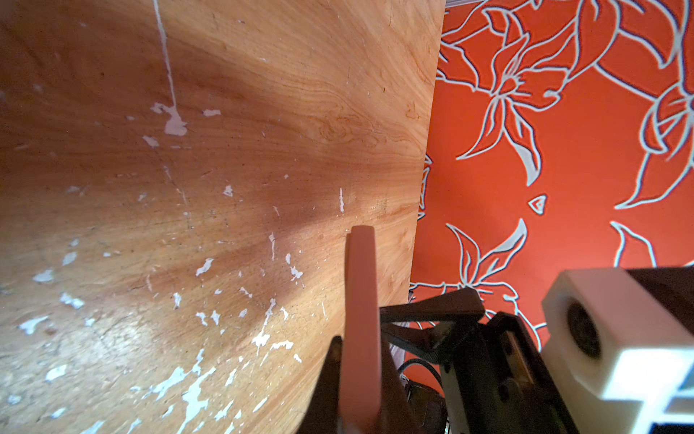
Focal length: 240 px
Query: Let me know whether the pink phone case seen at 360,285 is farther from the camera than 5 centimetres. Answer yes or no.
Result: yes
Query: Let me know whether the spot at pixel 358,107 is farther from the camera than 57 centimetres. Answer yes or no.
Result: no
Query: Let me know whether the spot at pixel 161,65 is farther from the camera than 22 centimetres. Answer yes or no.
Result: no
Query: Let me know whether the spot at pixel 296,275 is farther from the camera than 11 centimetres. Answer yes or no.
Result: yes
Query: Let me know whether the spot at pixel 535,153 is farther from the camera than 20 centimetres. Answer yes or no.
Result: yes
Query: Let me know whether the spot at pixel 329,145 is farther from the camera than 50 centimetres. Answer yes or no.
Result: no
